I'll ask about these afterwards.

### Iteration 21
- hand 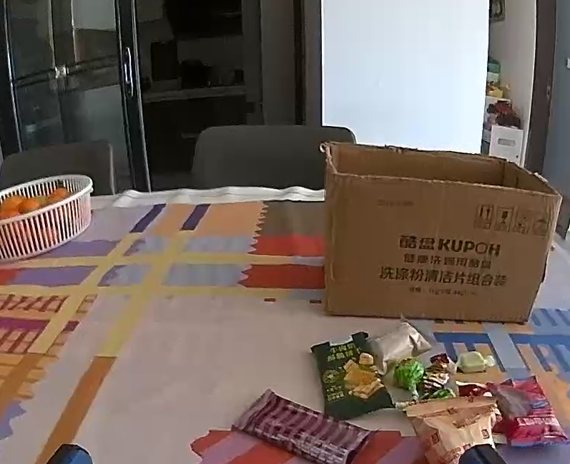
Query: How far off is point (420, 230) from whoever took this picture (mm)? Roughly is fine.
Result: Approx. 402 mm

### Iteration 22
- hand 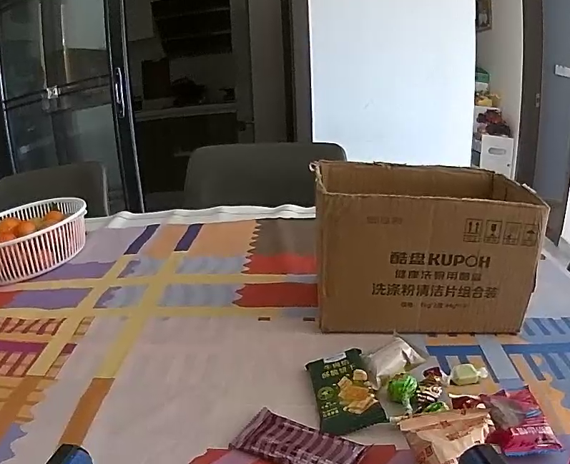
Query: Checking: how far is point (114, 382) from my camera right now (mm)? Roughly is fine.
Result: Approx. 382 mm

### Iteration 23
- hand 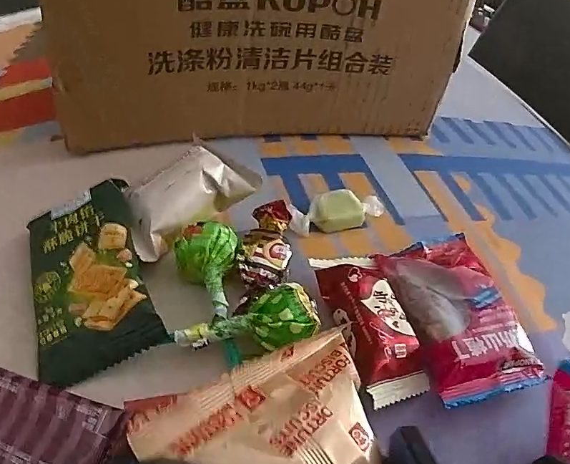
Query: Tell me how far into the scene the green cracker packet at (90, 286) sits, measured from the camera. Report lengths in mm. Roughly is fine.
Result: Approx. 153 mm

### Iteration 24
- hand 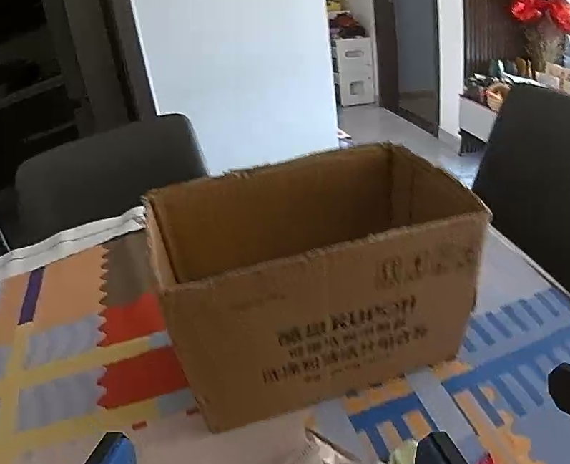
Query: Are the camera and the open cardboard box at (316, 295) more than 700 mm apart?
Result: No
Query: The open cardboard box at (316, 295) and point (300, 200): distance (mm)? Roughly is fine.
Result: Approx. 148 mm
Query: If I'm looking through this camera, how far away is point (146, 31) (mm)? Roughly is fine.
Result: Approx. 1234 mm
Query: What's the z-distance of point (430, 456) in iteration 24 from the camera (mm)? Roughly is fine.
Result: Approx. 98 mm
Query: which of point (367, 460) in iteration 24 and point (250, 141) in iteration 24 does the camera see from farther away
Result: Point (250, 141) in iteration 24
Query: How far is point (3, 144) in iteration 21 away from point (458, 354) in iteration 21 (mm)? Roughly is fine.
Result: Approx. 2162 mm
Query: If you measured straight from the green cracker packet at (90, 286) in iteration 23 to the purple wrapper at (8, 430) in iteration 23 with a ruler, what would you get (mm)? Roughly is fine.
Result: Approx. 61 mm
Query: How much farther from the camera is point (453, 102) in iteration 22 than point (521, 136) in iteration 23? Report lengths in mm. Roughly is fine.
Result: 1189 mm
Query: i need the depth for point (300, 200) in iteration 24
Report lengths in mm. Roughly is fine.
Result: Approx. 408 mm
